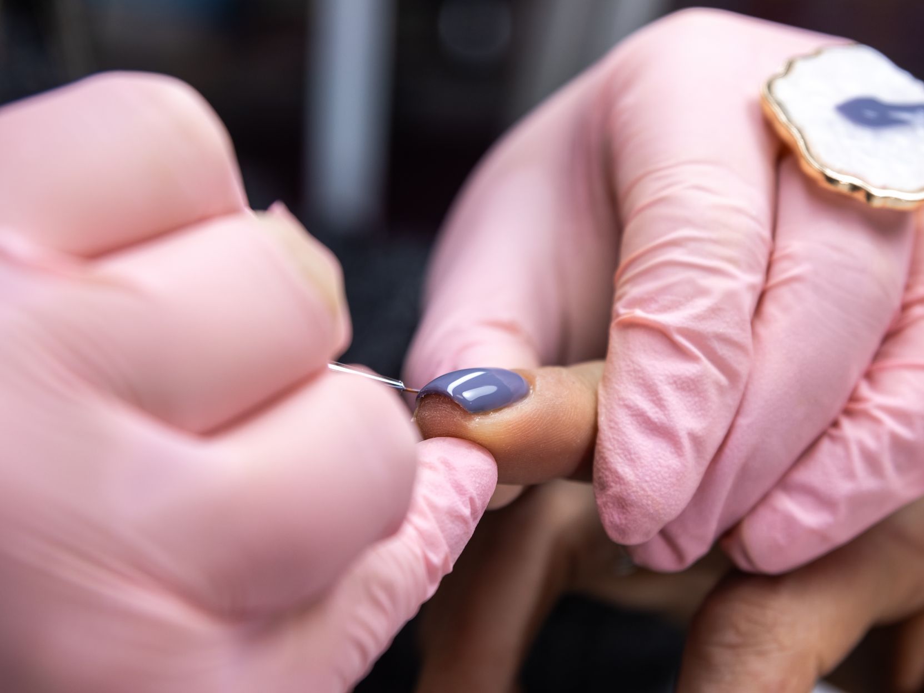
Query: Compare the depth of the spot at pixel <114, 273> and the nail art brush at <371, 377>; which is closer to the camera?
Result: The spot at pixel <114, 273>.
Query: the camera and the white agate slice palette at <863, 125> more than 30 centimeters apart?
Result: Nope.
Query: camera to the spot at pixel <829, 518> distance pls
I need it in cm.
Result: About 16.3 centimeters from the camera.
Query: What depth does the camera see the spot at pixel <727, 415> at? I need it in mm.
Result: That's 156 millimeters.
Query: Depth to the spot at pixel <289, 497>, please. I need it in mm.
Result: 115 millimeters.
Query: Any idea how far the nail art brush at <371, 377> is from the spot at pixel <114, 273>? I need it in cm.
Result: Around 4.7 centimeters.
